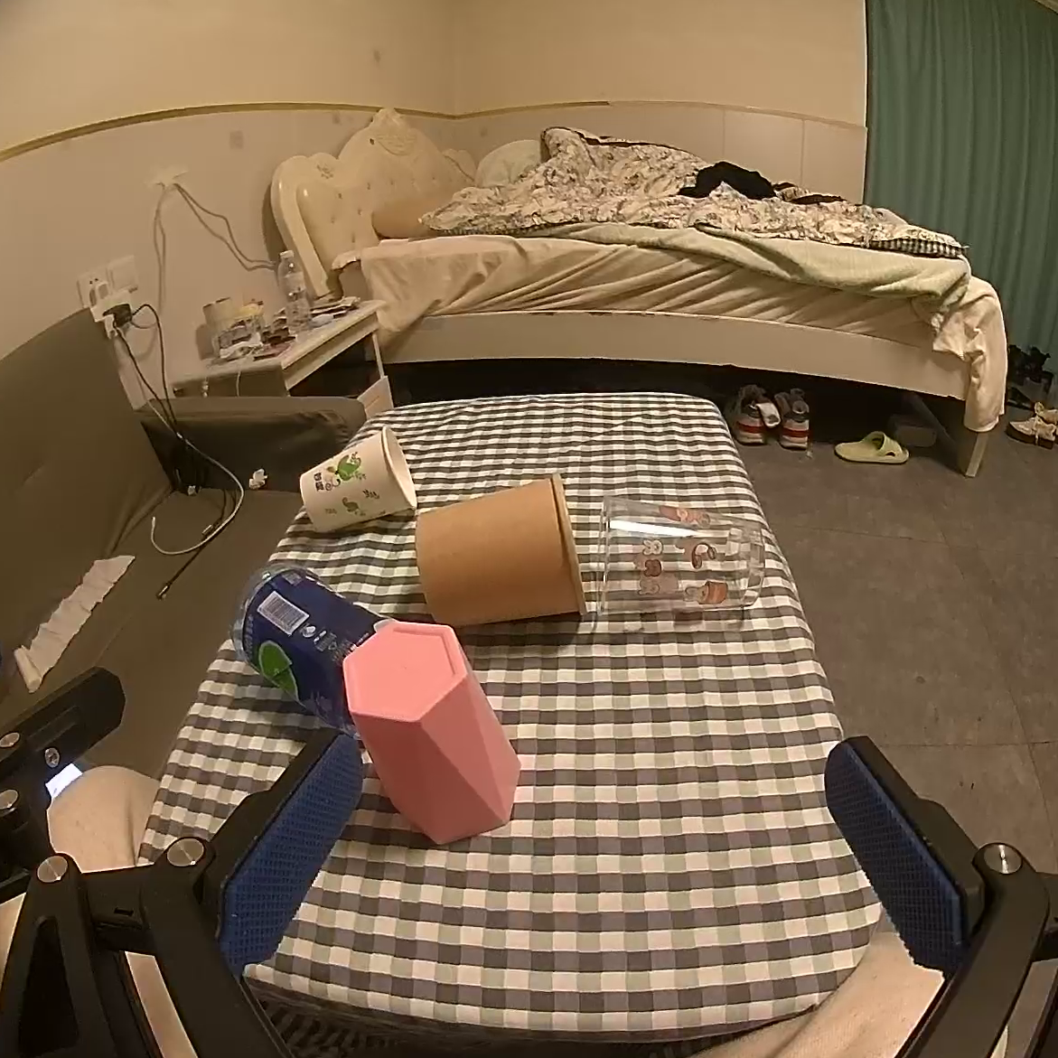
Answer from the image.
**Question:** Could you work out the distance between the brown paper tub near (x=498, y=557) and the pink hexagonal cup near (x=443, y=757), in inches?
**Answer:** Measured point to point, the brown paper tub near (x=498, y=557) and the pink hexagonal cup near (x=443, y=757) are 5.0 inches apart.

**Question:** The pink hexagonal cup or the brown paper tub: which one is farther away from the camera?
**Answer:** Ranking the pink hexagonal cup and the brown paper tub by depth, the farther comes out as the brown paper tub.

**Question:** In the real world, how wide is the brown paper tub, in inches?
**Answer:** The real-world width of the brown paper tub is close to 3.5 inches.

